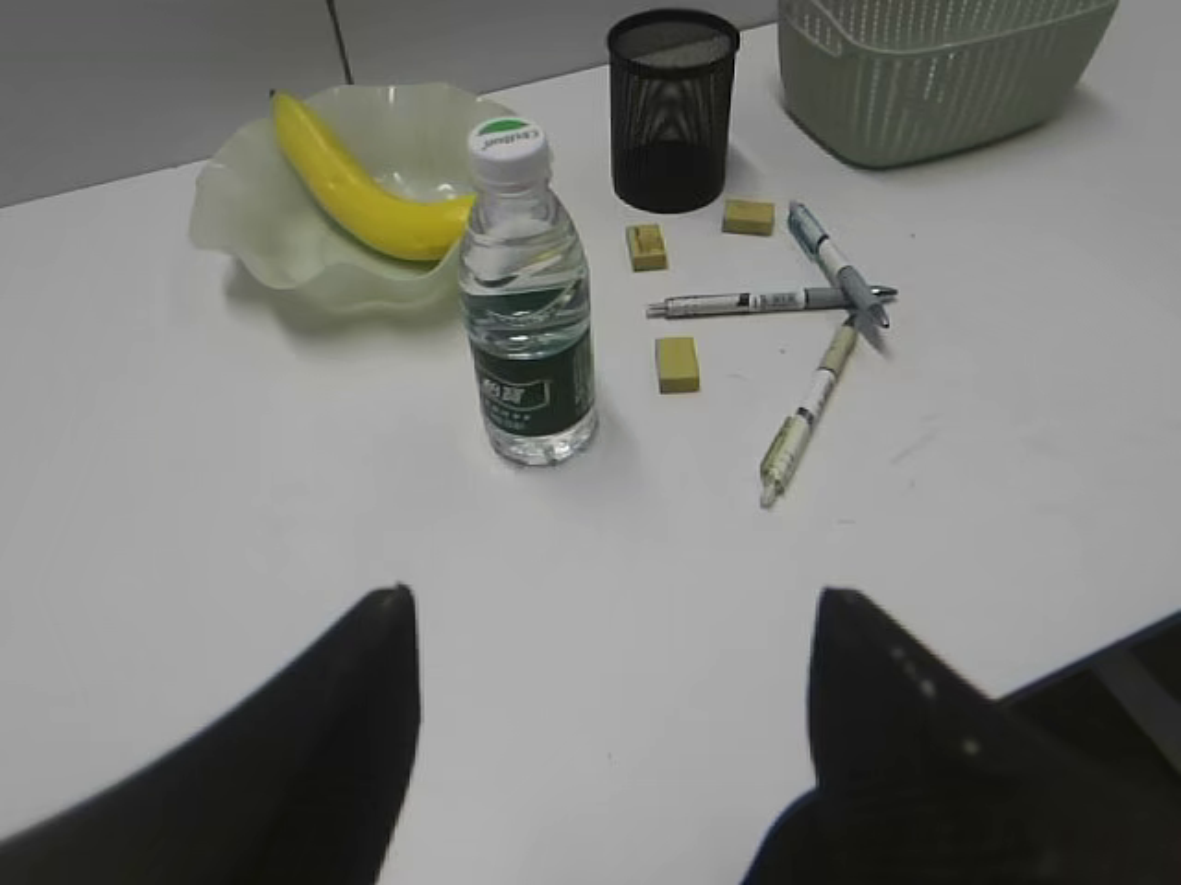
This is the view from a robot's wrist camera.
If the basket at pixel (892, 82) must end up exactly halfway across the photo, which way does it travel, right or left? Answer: left
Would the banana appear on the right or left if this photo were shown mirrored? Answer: right
